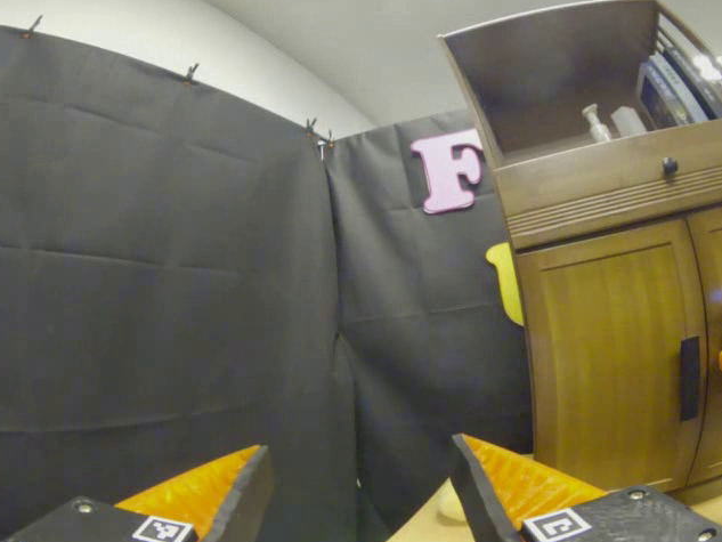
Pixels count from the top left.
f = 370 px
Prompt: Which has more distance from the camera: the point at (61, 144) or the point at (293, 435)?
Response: The point at (293, 435).

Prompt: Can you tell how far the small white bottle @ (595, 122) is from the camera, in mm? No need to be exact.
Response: Approximately 719 millimetres.

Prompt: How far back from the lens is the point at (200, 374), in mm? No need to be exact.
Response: Approximately 827 millimetres.

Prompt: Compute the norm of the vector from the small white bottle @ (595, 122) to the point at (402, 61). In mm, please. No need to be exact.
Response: Approximately 2467 millimetres.

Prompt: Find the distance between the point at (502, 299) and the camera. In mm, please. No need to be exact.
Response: Approximately 1142 millimetres.

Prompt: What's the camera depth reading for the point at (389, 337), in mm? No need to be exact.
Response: Approximately 1238 millimetres.

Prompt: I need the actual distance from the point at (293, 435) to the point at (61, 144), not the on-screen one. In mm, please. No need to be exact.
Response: Approximately 1096 millimetres.

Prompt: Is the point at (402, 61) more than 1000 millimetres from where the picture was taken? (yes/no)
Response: Yes.

